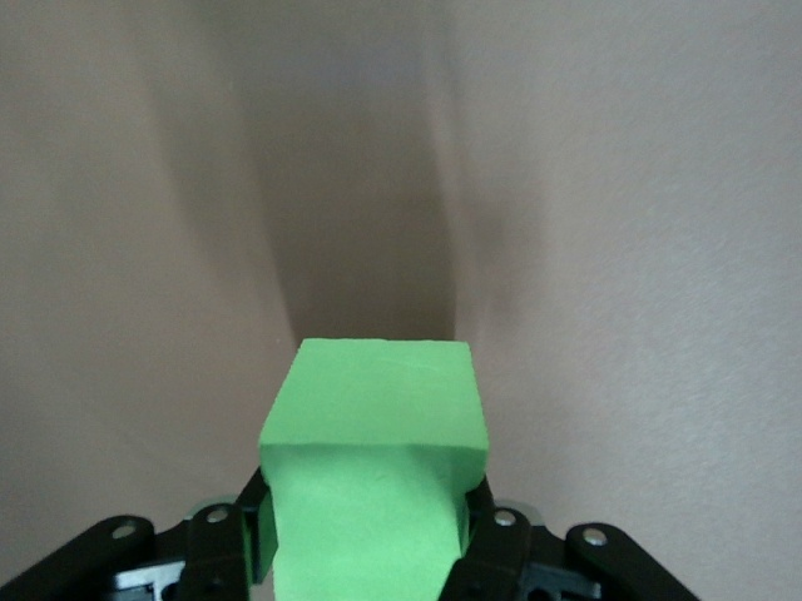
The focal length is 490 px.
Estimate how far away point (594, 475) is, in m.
0.200
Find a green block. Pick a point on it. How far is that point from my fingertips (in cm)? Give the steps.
Where the fingertips would meet: at (374, 489), depth: about 16.4 cm
Green block: at (374, 437), depth: about 12.3 cm
Forward = object depth - fingertip depth = 12.3 - 16.4 = -4.1 cm
Right of the fingertips: about 0.2 cm
Down from the fingertips: about -2.9 cm
Distance = sqrt(forward^2 + right^2 + down^2) = sqrt((-4.1)^2 + 0.2^2 + (-2.9)^2) = 5.0 cm
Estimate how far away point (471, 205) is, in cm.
17.8
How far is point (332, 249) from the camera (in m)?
0.198
